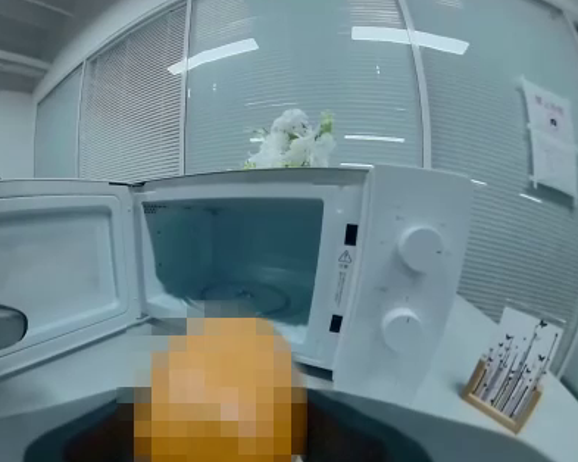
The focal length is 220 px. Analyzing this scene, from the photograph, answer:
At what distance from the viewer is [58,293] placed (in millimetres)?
186

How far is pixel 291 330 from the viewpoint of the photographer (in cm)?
29.7

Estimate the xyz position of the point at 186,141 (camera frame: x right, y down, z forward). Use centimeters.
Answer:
(-49.5, -47.9, 105.6)

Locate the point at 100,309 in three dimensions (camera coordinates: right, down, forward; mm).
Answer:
(-283, 111, 243)

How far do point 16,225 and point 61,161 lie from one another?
209.0 cm

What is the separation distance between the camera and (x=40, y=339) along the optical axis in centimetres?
14.5

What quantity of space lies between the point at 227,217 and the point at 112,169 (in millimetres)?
1203

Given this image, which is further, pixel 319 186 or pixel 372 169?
pixel 319 186

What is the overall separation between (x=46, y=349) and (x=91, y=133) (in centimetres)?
176.8

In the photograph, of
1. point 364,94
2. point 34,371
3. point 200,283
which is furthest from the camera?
point 364,94

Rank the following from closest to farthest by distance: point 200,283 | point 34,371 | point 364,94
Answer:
point 34,371 < point 200,283 < point 364,94

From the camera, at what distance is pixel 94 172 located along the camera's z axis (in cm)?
121.1

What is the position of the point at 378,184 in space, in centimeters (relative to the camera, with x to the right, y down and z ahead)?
(8.2, -4.3, 21.2)

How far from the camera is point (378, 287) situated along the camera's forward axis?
0.21m

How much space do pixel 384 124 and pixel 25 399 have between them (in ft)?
3.96

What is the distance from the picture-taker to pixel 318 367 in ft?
0.91

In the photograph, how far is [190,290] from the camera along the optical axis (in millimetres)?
405

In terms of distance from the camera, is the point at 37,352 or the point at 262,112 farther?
the point at 262,112

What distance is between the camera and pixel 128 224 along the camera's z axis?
29.4 centimetres

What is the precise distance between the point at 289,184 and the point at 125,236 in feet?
0.85

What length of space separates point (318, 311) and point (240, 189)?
0.17 meters

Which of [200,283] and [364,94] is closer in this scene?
[200,283]

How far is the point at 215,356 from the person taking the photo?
6.5 cm
